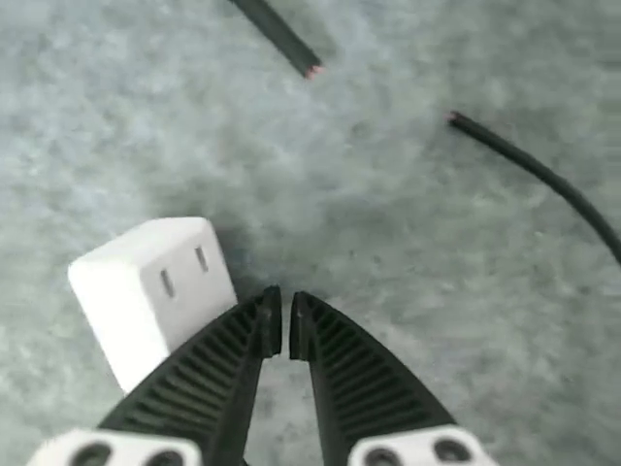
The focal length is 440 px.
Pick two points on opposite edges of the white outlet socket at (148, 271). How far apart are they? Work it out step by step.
Physical size ≈ 3.0 cm
Edge pixels: (128, 231), (184, 342)
Apparent size = √((184 − 128)² + (342 − 231)²) = 124 px
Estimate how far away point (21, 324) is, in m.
0.13
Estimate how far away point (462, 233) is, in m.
0.12
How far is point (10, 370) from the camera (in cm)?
13.1
